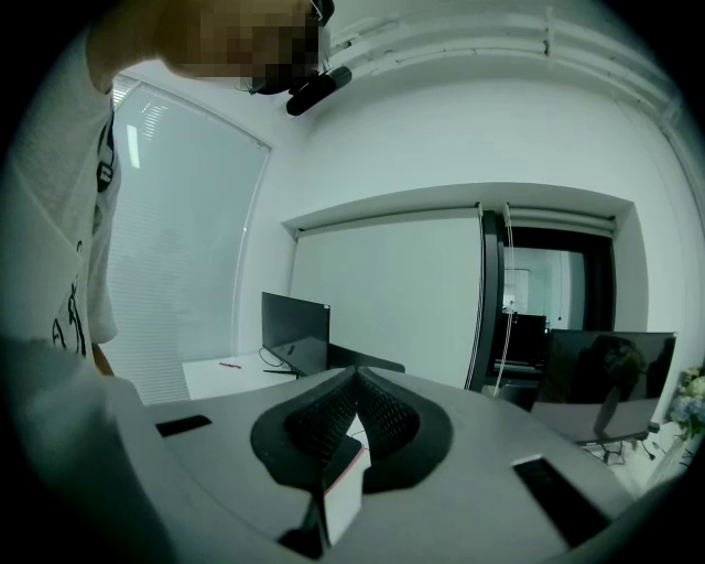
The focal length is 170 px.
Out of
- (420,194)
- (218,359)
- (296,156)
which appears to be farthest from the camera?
(296,156)

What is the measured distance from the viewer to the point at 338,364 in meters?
0.73

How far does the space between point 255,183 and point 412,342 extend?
154.6cm

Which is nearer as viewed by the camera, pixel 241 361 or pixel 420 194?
pixel 420 194

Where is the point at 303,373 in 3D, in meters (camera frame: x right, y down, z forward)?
(-0.252, 0.439, 0.728)

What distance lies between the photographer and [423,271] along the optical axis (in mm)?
815

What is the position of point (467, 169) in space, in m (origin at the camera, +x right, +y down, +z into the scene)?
(0.522, -0.534, 0.598)

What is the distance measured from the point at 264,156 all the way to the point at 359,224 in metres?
1.02

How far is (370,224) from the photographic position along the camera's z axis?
1006 millimetres

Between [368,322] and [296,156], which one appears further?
[296,156]

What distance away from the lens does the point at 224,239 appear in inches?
37.19

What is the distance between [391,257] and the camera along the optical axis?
915mm

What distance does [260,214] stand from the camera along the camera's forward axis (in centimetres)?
113.3

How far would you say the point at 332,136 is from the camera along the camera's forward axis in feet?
3.76

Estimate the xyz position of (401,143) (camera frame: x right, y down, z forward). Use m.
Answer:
(0.271, -0.825, 0.793)

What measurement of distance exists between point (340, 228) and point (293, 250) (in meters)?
0.53

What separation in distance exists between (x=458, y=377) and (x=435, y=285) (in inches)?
18.39

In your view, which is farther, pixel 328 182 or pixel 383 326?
pixel 328 182

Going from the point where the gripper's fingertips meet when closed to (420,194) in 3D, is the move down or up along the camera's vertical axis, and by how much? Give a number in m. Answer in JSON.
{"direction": "up", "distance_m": 0.501}

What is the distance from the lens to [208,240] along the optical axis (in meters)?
0.86

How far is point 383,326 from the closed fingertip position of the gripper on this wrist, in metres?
0.83

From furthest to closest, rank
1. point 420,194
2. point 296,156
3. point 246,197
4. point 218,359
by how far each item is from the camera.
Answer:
point 296,156, point 246,197, point 218,359, point 420,194

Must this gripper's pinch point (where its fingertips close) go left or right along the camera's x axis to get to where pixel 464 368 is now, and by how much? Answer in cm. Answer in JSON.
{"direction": "right", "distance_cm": 52.5}

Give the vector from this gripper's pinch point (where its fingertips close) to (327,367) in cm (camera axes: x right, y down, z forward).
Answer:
(-10.8, 29.3, 53.2)

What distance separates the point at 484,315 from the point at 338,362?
73.6 centimetres

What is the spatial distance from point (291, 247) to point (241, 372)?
40.46 inches

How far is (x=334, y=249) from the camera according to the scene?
3.730 feet
